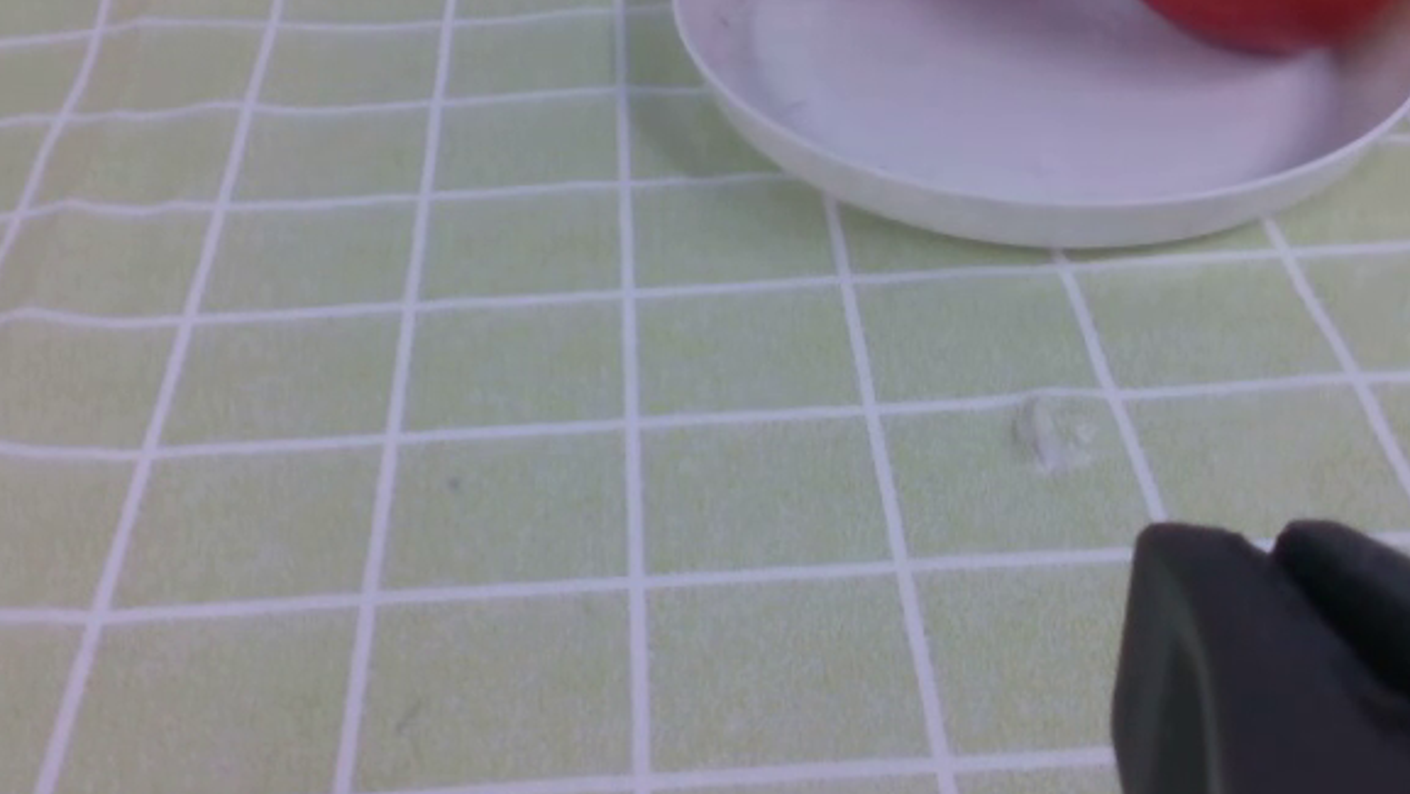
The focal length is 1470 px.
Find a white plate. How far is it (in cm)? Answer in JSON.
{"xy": [934, 81], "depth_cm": 37.7}
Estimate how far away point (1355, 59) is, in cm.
36.1
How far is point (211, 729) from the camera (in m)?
0.249
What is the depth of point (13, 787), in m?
0.242
